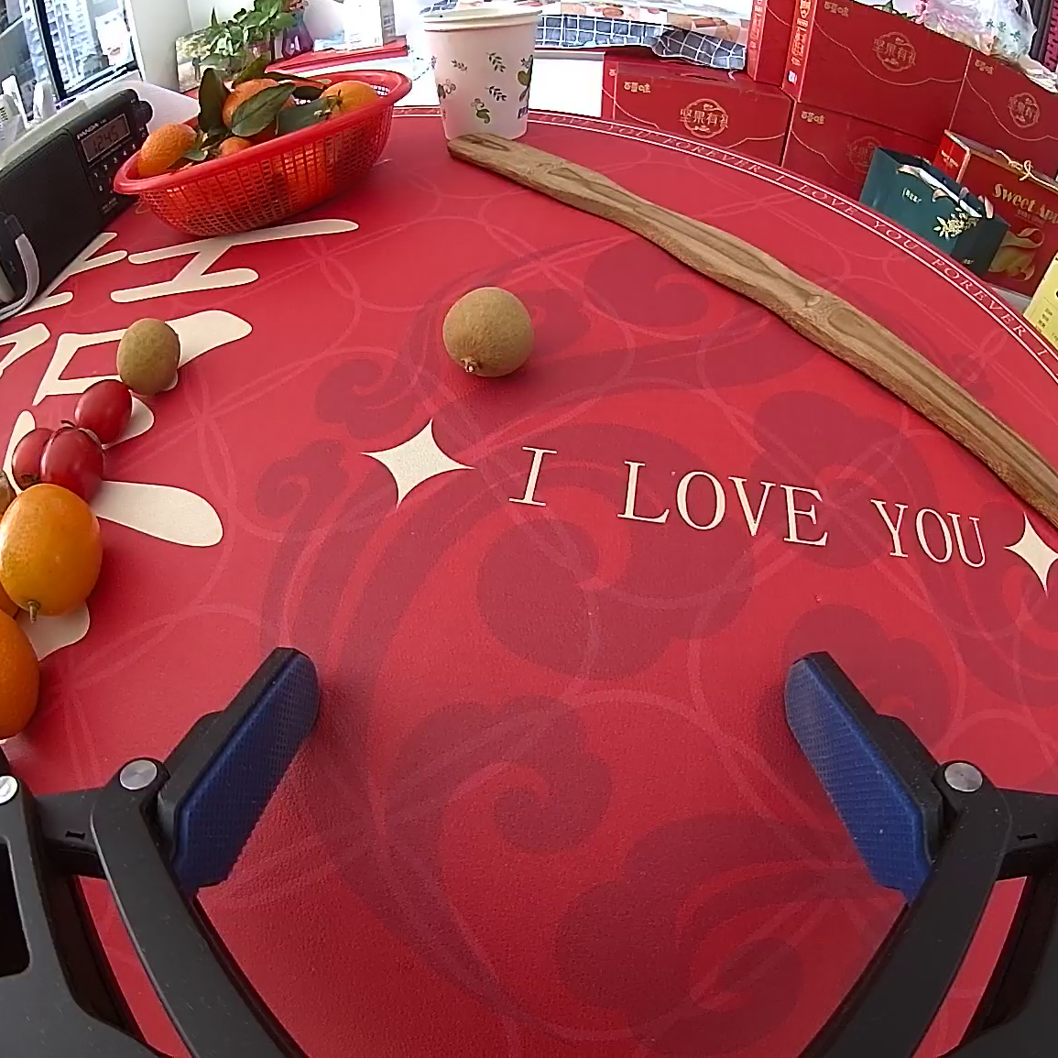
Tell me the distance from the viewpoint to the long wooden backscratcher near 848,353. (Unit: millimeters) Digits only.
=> 171
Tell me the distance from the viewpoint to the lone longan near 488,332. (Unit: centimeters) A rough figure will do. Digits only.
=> 15
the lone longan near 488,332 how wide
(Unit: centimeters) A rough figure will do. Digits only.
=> 3
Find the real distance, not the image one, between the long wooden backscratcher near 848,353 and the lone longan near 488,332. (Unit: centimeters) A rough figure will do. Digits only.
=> 12
